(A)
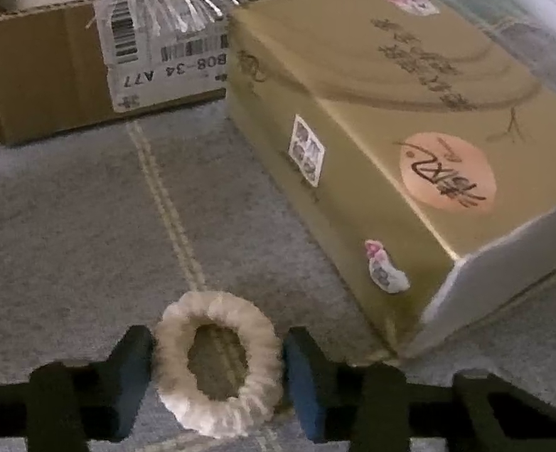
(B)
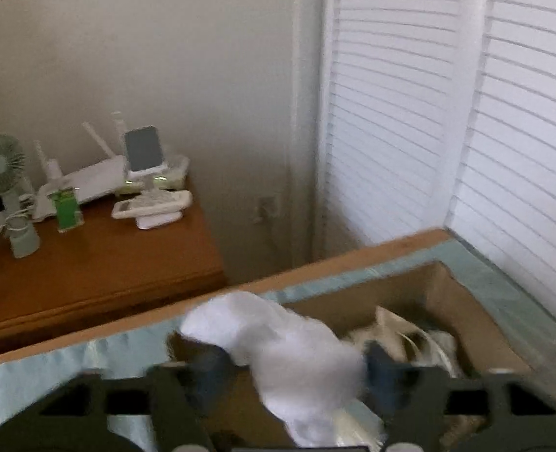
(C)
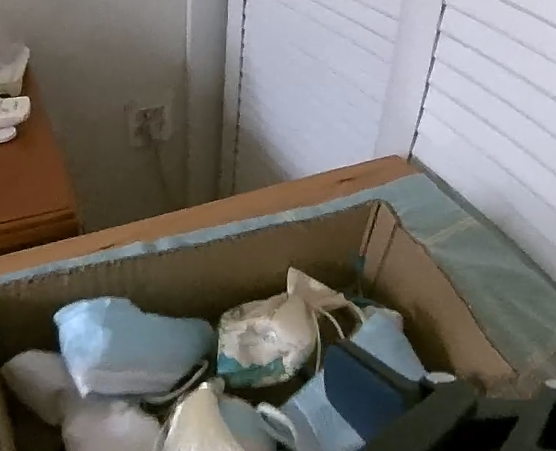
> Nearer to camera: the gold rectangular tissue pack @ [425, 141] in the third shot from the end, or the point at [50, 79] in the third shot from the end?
The gold rectangular tissue pack @ [425, 141] in the third shot from the end.
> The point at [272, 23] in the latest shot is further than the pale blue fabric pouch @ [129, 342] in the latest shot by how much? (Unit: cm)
52.7cm.
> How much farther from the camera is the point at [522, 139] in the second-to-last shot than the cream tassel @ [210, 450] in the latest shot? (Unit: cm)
14.0cm.
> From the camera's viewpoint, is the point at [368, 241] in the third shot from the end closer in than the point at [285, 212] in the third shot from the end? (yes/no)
Yes.
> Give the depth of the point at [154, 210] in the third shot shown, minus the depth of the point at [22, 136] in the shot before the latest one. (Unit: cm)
43.9cm.
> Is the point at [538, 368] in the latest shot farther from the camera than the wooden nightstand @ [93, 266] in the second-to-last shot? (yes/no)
No.
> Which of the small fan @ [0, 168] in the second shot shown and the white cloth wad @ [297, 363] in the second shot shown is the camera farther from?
The small fan.
